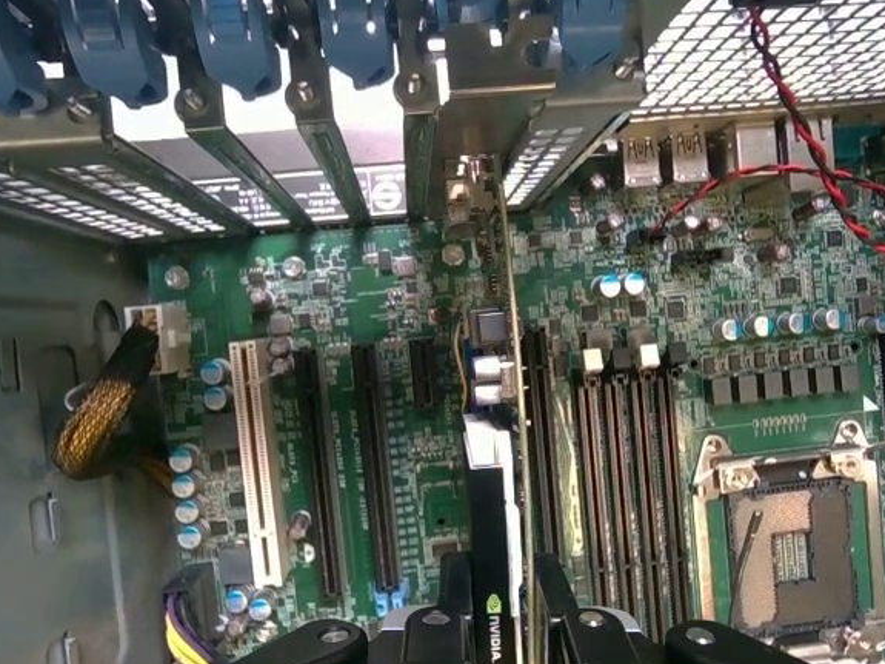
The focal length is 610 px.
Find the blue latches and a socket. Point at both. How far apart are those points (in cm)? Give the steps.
Blue latches: at (350, 23), depth ≈ 9.8 cm
Socket: at (790, 546), depth ≈ 23.5 cm
Offset in the image plane ≈ 19.8 cm
Depth offset = 23.5 - 9.8 = 13.7 cm
Total distance = sqrt(offset in the image plane^2 + depth offset^2) = sqrt(19.8^2 + 13.7^2) = 24.1 cm
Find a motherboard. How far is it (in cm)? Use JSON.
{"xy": [350, 293], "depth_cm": 22.3}
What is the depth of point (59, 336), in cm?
17.3
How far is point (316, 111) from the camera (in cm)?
11.4
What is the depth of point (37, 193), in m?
0.14
